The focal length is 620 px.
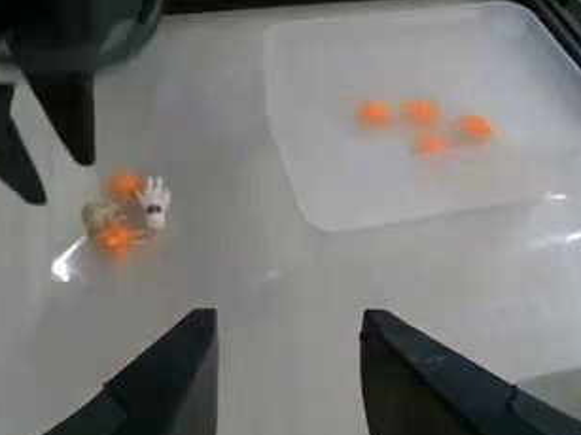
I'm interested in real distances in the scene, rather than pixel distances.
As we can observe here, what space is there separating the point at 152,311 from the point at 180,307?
0.050 feet

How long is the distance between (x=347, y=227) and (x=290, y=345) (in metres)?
0.087

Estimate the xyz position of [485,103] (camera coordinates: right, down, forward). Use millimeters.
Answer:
(140, -82, 460)

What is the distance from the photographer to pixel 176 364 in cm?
8.1

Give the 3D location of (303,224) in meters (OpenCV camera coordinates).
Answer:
(0.007, 0.004, 0.376)

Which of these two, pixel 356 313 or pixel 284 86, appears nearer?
pixel 356 313

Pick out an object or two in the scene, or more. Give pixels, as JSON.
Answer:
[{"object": "clear rectangular tray", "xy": [438, 118]}]

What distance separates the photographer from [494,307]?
0.353m

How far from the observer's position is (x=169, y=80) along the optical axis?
1.472 feet

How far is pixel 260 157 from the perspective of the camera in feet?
1.337

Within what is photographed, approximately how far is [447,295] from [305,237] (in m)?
0.088

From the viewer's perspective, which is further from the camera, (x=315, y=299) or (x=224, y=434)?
(x=315, y=299)

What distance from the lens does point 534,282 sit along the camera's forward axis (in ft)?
1.202

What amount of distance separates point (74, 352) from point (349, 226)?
17.4 cm

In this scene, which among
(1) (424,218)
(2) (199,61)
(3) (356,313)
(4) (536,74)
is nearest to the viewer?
(3) (356,313)

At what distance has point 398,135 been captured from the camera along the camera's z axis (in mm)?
430

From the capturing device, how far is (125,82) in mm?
443

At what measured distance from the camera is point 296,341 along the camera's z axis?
32.5 cm
